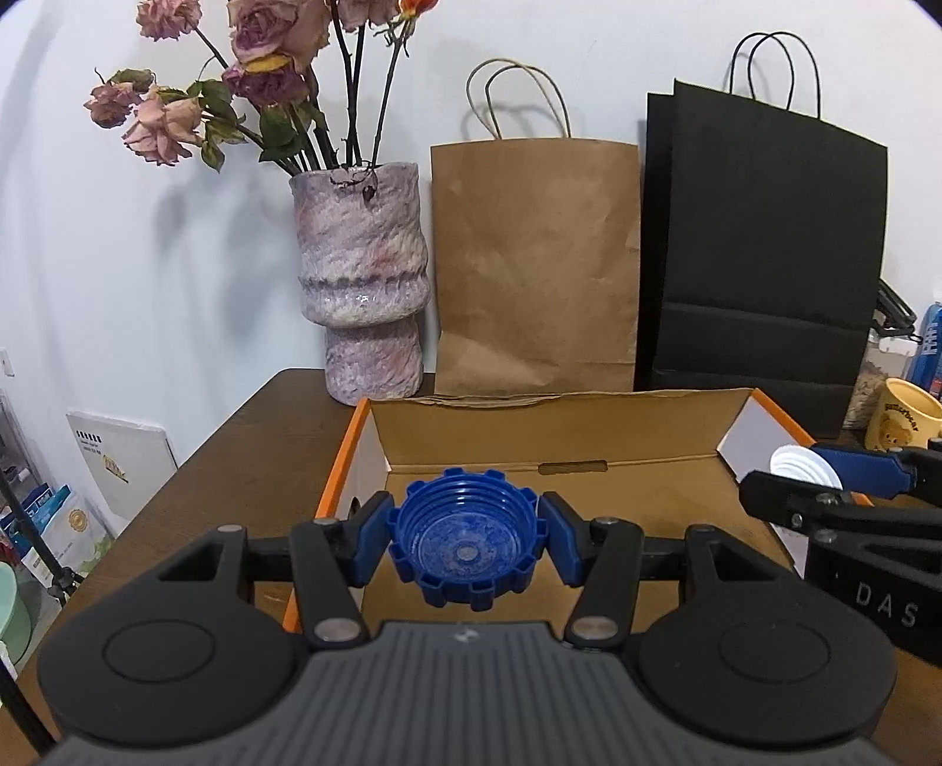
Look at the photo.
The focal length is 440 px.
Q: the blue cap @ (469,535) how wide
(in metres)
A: Close to 0.05 m.
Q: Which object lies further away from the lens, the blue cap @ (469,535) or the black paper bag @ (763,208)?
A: The black paper bag is the farther one.
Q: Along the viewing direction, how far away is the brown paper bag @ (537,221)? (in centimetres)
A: 39 cm, roughly.
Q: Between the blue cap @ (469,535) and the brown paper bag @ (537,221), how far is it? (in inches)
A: 13 in or so.
